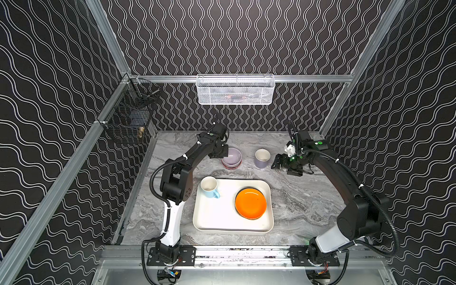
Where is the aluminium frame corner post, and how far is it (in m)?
(98, 14), 0.715 m
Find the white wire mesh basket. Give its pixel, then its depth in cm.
(235, 89), 61.7 cm
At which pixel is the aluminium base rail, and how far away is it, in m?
(210, 257), 0.768 m
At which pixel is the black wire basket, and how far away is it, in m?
(130, 115), 0.926 m
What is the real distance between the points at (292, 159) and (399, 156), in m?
0.40
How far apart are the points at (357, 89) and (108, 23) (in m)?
1.23
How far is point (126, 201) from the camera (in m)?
0.95
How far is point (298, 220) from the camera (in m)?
0.86
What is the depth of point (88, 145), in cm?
64.8
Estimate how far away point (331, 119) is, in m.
1.15
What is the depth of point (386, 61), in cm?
76.1
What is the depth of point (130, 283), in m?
1.13
